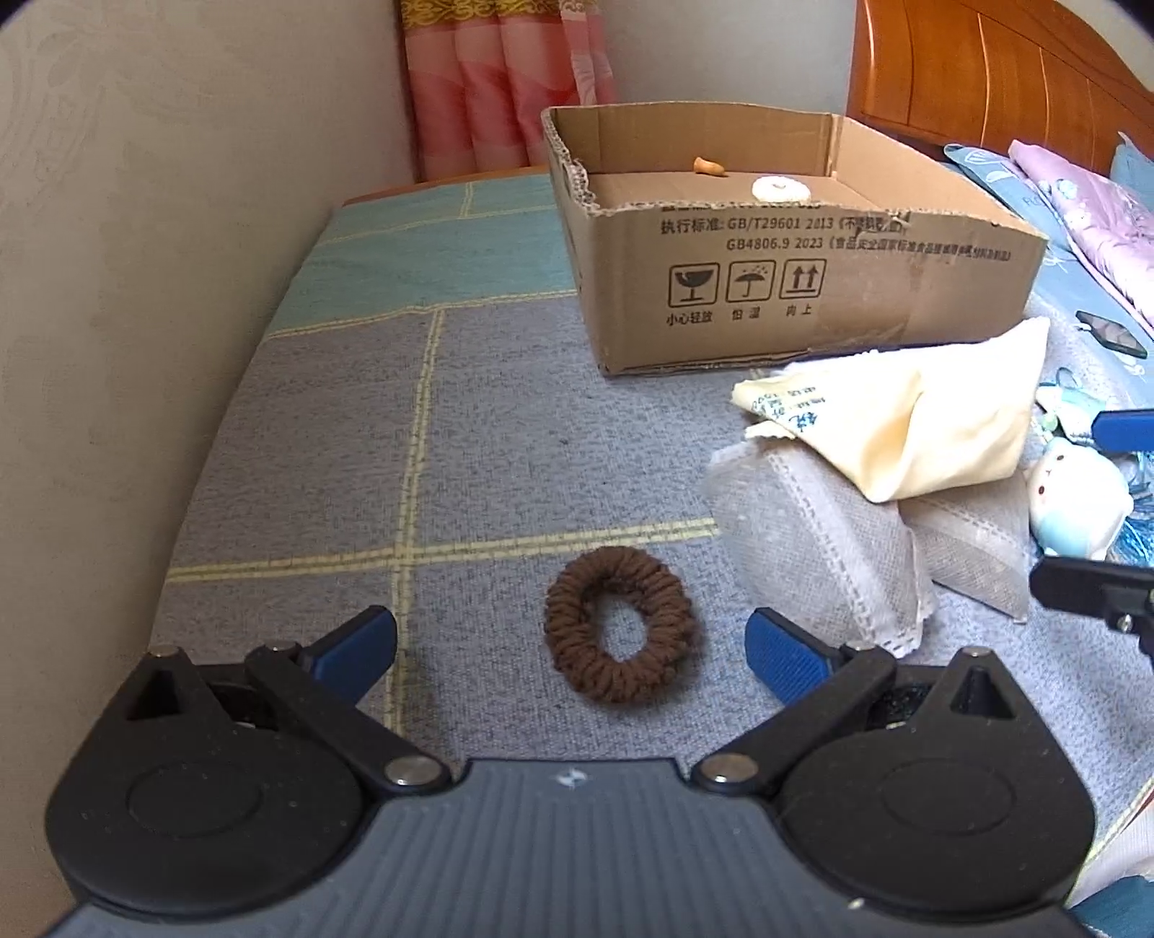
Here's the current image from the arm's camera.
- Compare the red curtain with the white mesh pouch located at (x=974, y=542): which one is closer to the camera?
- I'd say the white mesh pouch.
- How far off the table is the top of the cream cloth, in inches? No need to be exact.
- It reaches 3 inches.
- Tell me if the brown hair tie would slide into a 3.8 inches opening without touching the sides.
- yes
